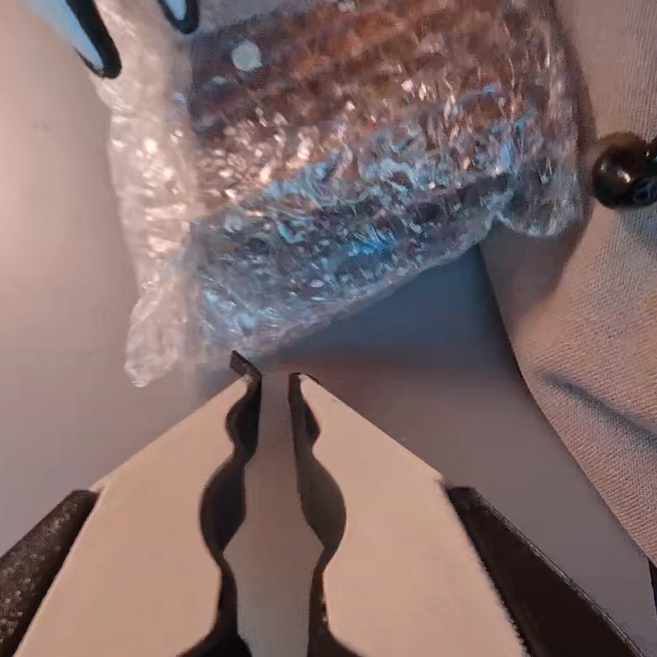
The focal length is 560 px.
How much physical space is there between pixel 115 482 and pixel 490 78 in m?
0.12

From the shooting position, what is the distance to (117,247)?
0.627 ft

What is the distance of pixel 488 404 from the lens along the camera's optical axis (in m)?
0.17

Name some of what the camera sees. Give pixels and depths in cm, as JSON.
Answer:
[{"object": "bubble-wrapped package", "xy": [348, 180], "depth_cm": 14.5}]

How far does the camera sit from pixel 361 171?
0.474 ft

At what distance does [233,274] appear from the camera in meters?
0.15

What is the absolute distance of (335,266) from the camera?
156 millimetres

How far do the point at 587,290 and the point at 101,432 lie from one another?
5.65 inches

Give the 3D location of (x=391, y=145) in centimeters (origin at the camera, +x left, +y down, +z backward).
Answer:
(-1.3, -4.0, -14.4)

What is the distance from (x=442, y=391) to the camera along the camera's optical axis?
0.17 metres

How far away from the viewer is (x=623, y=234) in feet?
0.47

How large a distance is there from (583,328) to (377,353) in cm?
5.6

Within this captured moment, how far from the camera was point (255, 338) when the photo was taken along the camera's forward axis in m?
0.17

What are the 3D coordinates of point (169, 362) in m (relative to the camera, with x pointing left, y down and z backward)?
(0.048, 0.011, -0.164)
